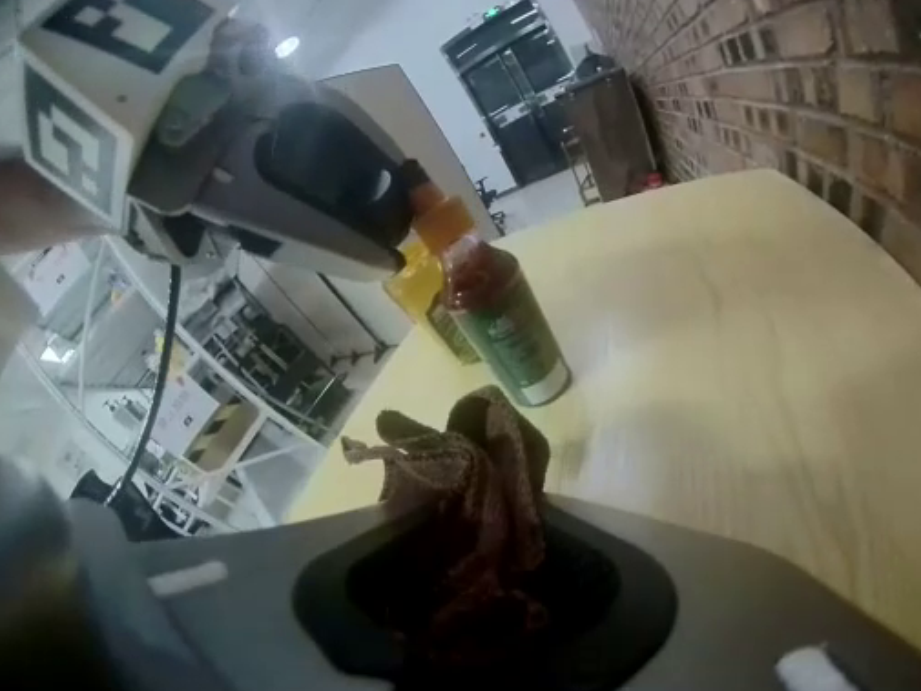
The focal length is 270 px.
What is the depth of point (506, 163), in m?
4.626
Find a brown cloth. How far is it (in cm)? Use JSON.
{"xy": [480, 469], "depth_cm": 9.4}
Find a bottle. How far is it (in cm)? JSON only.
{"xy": [487, 296], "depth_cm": 15.1}
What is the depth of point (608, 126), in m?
1.273
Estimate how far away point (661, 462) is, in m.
0.136
